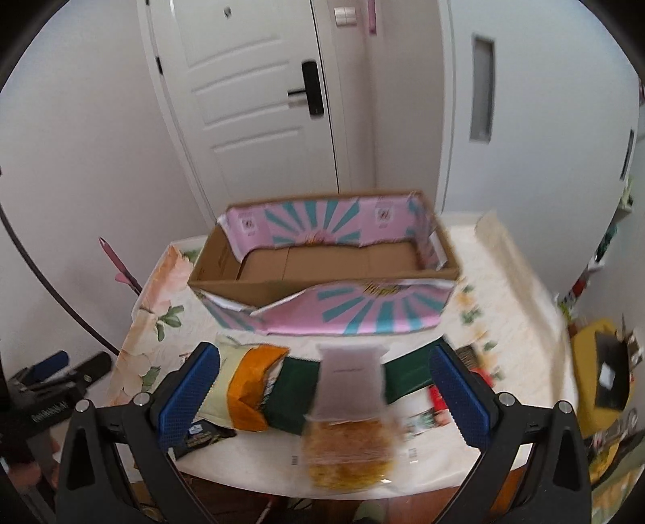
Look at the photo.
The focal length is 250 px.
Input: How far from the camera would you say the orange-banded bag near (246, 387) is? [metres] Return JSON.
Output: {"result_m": 0.233}
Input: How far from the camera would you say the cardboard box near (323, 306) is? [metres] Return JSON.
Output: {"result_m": 0.275}
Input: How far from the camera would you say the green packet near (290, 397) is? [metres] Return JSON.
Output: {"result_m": 0.251}
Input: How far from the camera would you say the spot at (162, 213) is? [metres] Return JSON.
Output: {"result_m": 0.974}
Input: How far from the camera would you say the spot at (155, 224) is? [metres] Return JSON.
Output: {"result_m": 0.928}
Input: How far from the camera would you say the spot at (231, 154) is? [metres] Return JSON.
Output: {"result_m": 1.083}
